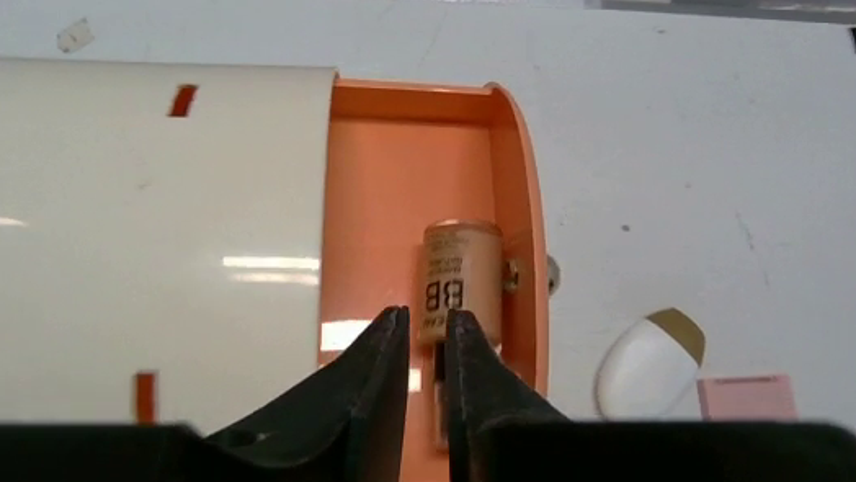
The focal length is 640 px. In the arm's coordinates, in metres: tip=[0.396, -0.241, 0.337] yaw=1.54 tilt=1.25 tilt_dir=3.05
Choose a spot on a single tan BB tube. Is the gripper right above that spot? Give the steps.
Single tan BB tube: pixel (463, 270)
Where the gripper would land: (354, 435)
Offset right in the image ≈ 0.031 m
Offset up in the image ≈ 0.052 m
Image right, in the arm's axes = (cos(yaw), sin(yaw)) = (cos(1.54), sin(1.54)) = (0.031, 1.000)
Image up, in the arm's axes = (-sin(yaw), cos(yaw)) = (-1.000, 0.031)
Move = offset right × image right + offset up × image up = 0.031 × (0.031, 1.000) + 0.052 × (-1.000, 0.031) = (-0.051, 0.033) m
New position = tip + move = (0.396, -0.241) + (-0.051, 0.033) = (0.345, -0.208) m
Distance to move = √((-0.051)² + 0.033²) = 0.061 m
Lined up (within 0.02 m)? 0.061 ≥ 0.02, so no
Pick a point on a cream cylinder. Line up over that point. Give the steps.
Cream cylinder: pixel (138, 229)
Where the gripper would land: (354, 435)
Offset right in the image ≈ -0.089 m
Offset up in the image ≈ 0.046 m
Image right, in the arm's axes = (cos(yaw), sin(yaw)) = (cos(1.54), sin(1.54)) = (0.031, 1.000)
Image up, in the arm's axes = (-sin(yaw), cos(yaw)) = (-1.000, 0.031)
Move = offset right × image right + offset up × image up = -0.089 × (0.031, 1.000) + 0.046 × (-1.000, 0.031) = (-0.049, -0.088) m
New position = tip + move = (0.396, -0.241) + (-0.049, -0.088) = (0.347, -0.329) m
Distance to move = √((-0.049)² + (-0.088)²) = 0.101 m
Lined up before moving (within 0.02 m)? 0.101 ≥ 0.02, so no
